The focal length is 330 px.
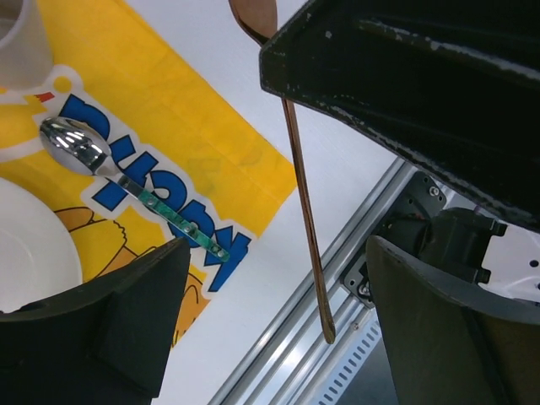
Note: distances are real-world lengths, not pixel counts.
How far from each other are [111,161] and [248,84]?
0.163 metres

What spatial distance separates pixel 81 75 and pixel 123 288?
0.284m

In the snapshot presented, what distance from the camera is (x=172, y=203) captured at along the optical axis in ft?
1.116

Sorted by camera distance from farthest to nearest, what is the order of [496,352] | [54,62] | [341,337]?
[341,337], [54,62], [496,352]

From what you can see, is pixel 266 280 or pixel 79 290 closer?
pixel 79 290

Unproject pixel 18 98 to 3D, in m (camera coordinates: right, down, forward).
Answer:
(-0.220, -0.090, 0.280)

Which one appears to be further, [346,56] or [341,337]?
[341,337]

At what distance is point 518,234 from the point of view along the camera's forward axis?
0.292 m

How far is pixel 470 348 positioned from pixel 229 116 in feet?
1.065

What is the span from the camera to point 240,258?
1.232 feet

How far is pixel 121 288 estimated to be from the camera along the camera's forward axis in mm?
89

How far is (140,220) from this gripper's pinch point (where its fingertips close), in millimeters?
225

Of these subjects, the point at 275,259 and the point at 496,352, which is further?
the point at 275,259

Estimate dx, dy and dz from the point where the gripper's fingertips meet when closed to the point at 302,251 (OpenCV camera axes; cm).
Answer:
(3.4, 4.0, 25.9)

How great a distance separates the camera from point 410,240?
1.288 feet

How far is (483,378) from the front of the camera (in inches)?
2.57

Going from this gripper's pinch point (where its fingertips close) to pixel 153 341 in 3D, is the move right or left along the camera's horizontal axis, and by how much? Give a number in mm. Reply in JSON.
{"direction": "left", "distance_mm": 41}

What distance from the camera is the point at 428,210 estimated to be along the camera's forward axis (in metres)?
0.473

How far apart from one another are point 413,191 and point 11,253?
46.3 cm

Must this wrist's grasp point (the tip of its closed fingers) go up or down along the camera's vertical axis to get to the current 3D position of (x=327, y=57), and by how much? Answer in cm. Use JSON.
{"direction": "up", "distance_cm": 5.6}

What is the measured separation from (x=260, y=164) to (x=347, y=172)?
0.120 meters

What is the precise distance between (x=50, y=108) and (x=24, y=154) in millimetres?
47

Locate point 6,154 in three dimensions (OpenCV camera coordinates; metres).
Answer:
(-0.232, -0.042, 0.282)

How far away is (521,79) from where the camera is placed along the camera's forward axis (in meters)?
0.061

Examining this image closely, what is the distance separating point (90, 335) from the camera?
2.88 inches

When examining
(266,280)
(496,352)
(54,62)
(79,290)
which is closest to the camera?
(496,352)

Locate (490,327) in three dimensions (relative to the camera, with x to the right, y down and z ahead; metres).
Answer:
(0.041, 0.024, 0.062)
